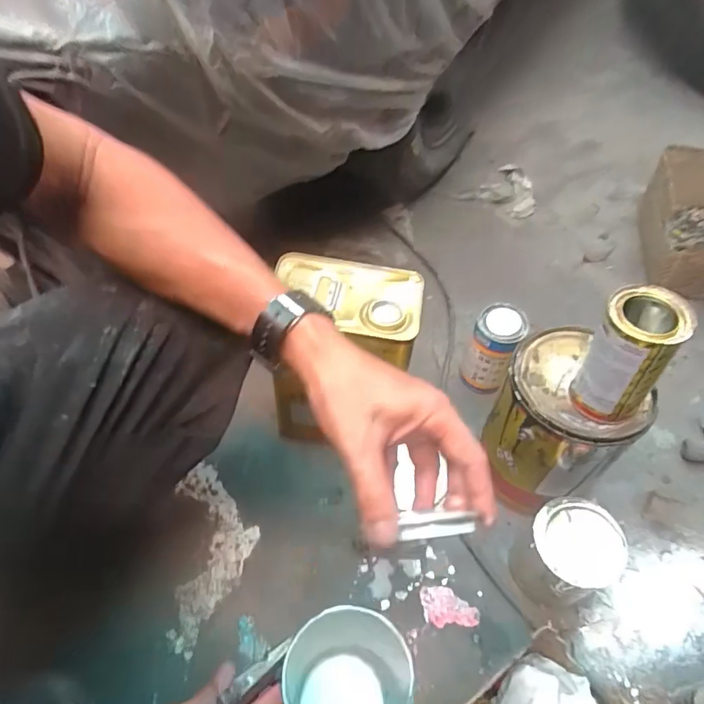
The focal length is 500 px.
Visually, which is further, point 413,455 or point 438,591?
point 438,591

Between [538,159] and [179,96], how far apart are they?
3.485ft

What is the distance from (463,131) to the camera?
1.201m

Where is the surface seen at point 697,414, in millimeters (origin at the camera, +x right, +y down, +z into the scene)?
(543, 100, 749)

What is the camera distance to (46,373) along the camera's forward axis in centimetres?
36.4

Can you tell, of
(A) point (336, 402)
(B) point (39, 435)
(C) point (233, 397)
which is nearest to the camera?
(A) point (336, 402)

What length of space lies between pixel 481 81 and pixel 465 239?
1.389 ft

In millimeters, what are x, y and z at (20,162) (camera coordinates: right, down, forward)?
(-181, -102, 291)

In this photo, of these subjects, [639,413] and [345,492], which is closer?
[639,413]

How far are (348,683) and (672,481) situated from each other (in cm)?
57.4

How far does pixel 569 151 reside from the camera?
1.253 metres

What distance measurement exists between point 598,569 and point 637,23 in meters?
1.495

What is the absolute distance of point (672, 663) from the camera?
0.537m

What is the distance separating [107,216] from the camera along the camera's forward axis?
34.6cm

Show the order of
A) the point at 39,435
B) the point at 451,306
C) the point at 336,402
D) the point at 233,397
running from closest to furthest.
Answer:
1. the point at 336,402
2. the point at 39,435
3. the point at 233,397
4. the point at 451,306

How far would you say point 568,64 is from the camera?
138.0 centimetres

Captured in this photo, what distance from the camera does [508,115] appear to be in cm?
131.7

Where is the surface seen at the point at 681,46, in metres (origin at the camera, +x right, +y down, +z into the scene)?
(0.792, -0.725, 1.211)

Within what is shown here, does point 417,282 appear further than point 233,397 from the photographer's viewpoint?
Yes

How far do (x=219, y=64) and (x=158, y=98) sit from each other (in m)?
0.063

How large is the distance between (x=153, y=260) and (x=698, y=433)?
794mm

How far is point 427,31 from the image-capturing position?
0.746 meters

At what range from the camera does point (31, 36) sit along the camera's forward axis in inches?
16.55
